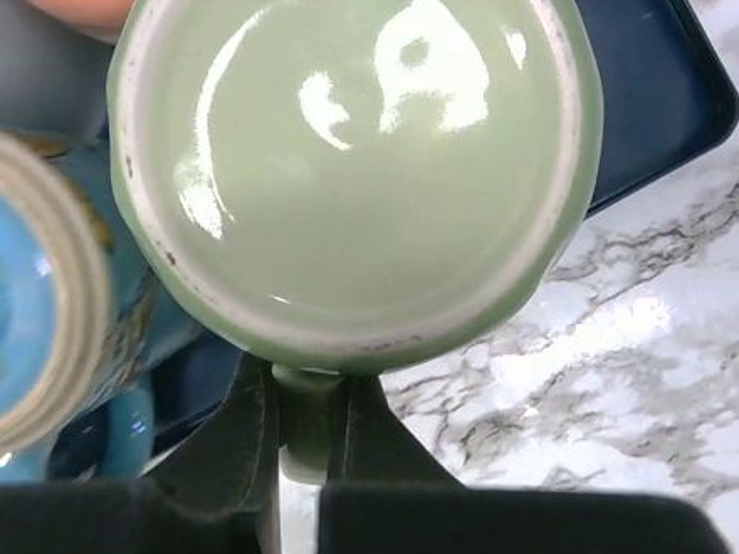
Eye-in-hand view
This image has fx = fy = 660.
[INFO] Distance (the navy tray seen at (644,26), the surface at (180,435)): 0.237 meters
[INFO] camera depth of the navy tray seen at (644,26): 0.239 meters
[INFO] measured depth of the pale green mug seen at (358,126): 0.095 meters
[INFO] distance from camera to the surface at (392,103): 0.095 meters
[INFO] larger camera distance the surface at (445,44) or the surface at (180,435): the surface at (180,435)
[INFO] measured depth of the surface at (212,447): 0.089 meters
